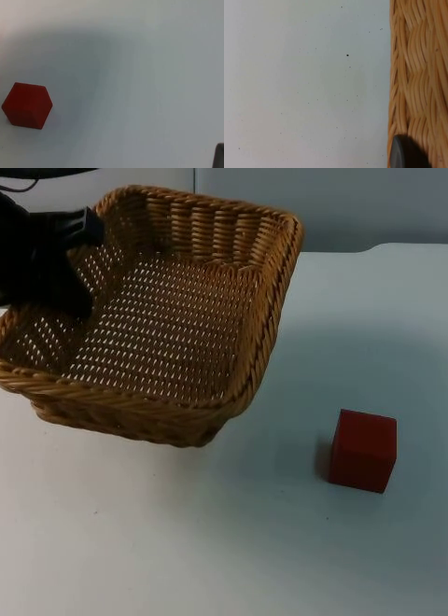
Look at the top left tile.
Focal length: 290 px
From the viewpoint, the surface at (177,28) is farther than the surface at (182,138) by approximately 16.2 centimetres.
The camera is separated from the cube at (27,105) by 42.5 centimetres.
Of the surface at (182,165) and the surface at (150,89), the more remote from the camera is the surface at (150,89).
